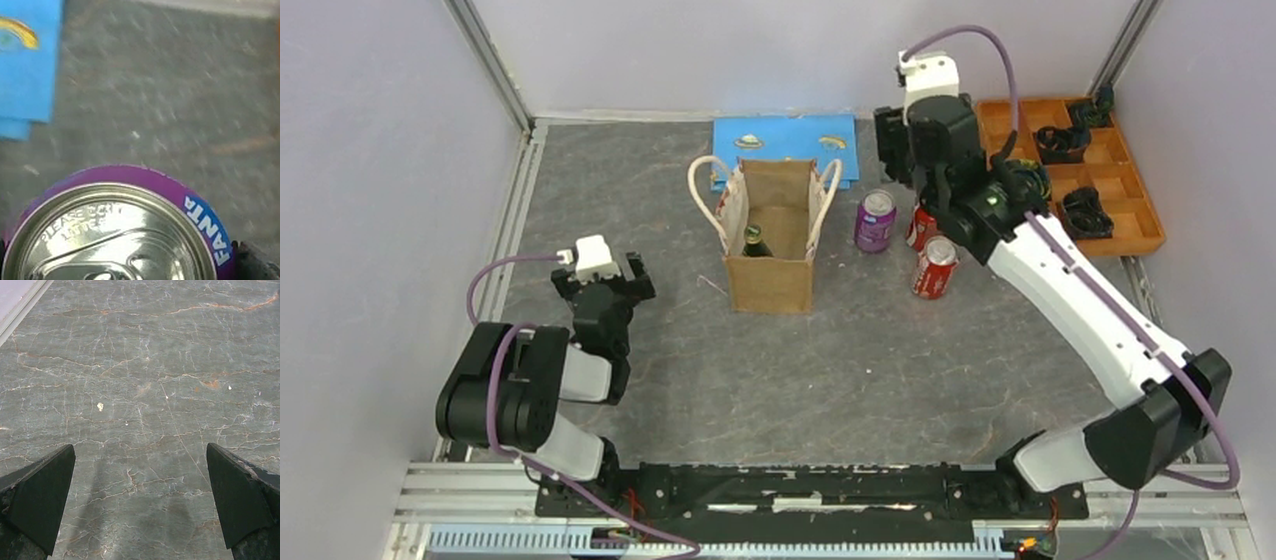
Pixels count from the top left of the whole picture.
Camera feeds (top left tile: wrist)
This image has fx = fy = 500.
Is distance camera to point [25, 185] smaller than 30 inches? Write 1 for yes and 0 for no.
1
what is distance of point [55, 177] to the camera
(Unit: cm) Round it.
Roughly 47 centimeters from the viewpoint.
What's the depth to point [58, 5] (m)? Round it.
About 0.53 meters from the camera.
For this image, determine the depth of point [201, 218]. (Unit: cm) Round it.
Roughly 12 centimeters.
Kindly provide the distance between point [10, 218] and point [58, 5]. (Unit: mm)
It comes to 228 millimeters.
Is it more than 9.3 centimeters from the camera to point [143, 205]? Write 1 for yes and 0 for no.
1
